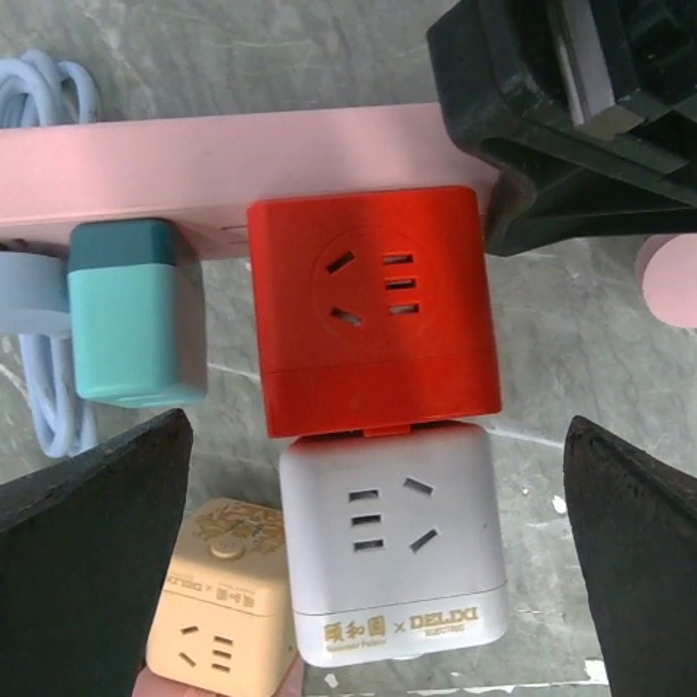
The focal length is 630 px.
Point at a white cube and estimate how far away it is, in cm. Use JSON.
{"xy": [392, 551], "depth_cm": 15.9}
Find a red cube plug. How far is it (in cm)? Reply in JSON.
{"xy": [376, 312], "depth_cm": 15.4}
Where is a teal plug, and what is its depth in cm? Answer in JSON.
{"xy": [134, 312], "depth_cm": 15.4}
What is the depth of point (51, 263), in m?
0.163
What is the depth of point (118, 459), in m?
0.111
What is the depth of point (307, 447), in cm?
15.9
